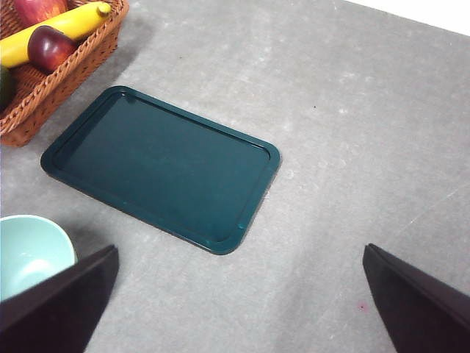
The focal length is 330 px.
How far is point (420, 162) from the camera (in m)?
0.44
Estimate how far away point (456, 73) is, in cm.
53.8
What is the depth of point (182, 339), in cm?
31.7
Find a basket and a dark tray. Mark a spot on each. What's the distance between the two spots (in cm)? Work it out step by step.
Basket: pixel (43, 92), depth ~ 39.7 cm
Dark tray: pixel (161, 165), depth ~ 41.7 cm
Difference in the image plane ~ 16.1 cm
Depth difference = 41.7 - 39.7 = 2.0 cm
Straight-line distance = sqrt(difference in the image plane**2 + depth difference**2) = sqrt(16.1**2 + 2.0**2) = 16.2 cm
